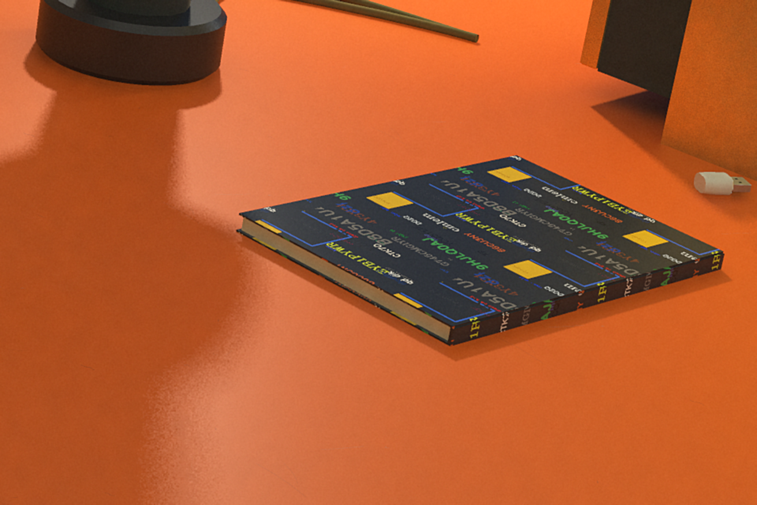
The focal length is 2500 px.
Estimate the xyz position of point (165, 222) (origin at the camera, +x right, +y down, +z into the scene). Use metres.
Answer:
(-0.104, -0.015, 1.224)

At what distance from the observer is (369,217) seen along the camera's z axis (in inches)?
49.17

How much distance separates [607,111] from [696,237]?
197mm

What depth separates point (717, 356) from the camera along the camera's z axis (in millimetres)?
1184

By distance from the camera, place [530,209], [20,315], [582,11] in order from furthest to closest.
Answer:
[582,11]
[530,209]
[20,315]

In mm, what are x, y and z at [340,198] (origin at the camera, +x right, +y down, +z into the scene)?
(-19, -27, 1267)

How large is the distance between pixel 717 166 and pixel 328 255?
33.9 centimetres

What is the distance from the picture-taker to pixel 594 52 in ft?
4.973

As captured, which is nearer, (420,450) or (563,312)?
(420,450)

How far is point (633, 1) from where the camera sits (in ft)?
4.902

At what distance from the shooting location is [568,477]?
1.037m

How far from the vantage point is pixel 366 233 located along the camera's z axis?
122.8cm

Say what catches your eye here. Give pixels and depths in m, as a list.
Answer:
- USB stick (720, 183): 1.394 m

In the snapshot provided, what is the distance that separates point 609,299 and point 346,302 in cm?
14.0

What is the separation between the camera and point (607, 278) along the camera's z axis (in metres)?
1.227

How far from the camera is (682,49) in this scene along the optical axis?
4.745 feet

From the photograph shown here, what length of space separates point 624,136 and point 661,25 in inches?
2.87

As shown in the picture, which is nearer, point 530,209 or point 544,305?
point 544,305
